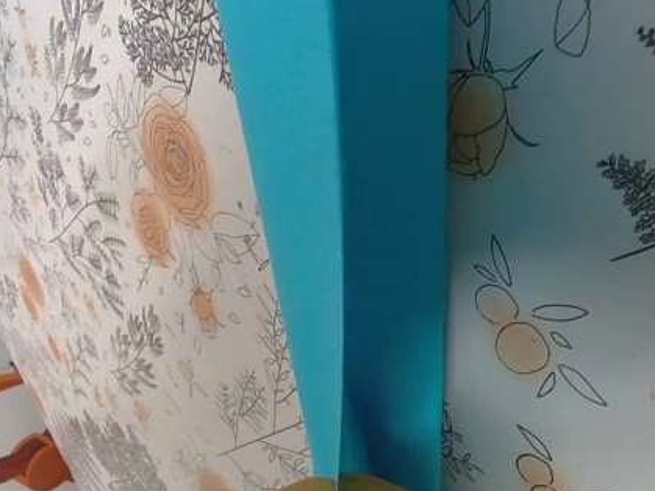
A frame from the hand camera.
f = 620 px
Input: Estimate the distance between the camera and the paper at 346,143. A rough figure will do.
Output: I'd estimate 12 cm.
Input: How far does pixel 447,385 lie from the point of view of this shot? A rough figure will do.
Output: About 14 cm.
Input: depth from camera for pixel 85,347
A rough figure will do.
Output: 37 cm, roughly.
Input: pixel 229,283 vs pixel 103,490, which is further away
Output: My answer is pixel 103,490.
Input: Of the two, pixel 210,194 and pixel 641,180, which one is farther back?
Output: Probably pixel 210,194.
